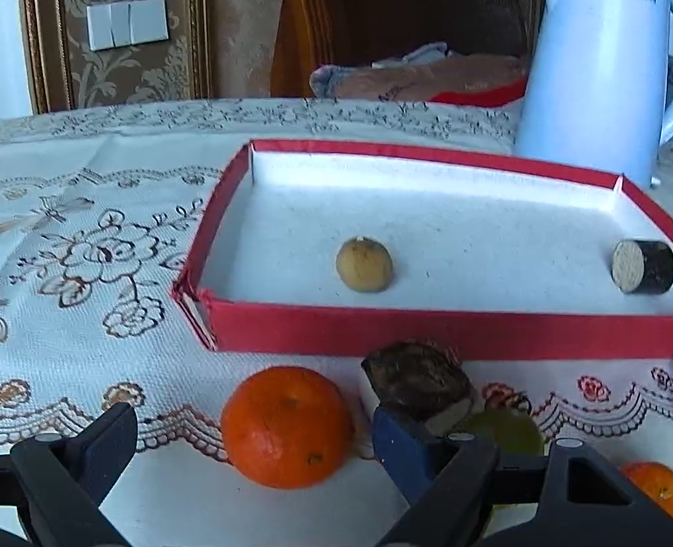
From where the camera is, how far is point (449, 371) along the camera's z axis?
0.606 ft

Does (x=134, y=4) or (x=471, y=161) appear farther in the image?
(x=134, y=4)

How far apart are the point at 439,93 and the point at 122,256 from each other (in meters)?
1.04

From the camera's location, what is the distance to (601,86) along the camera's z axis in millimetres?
376

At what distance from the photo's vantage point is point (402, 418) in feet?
0.42

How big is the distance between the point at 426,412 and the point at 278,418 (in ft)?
0.17

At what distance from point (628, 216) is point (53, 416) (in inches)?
16.55

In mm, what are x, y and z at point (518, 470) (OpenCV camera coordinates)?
(39, 40, 92)

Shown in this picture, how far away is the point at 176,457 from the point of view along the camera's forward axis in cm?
16.3

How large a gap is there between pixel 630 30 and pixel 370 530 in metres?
0.44

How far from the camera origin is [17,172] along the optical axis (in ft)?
1.25

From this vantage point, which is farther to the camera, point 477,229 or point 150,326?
point 477,229

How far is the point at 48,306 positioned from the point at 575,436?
0.857ft

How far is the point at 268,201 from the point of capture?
1.109ft

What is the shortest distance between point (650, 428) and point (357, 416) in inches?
5.61

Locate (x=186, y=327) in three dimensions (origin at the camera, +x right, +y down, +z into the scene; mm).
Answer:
(-70, 25, 223)

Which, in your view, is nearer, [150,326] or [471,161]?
[150,326]

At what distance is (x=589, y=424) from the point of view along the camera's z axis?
0.19m

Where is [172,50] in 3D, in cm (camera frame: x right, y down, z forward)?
(-33.0, -47.8, 93.8)

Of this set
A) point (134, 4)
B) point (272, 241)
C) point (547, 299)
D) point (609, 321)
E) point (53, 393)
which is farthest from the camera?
point (134, 4)

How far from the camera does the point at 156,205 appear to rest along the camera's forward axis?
0.33 m

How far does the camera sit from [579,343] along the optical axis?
217 millimetres

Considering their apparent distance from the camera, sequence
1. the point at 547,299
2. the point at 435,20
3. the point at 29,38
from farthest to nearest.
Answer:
the point at 435,20
the point at 29,38
the point at 547,299
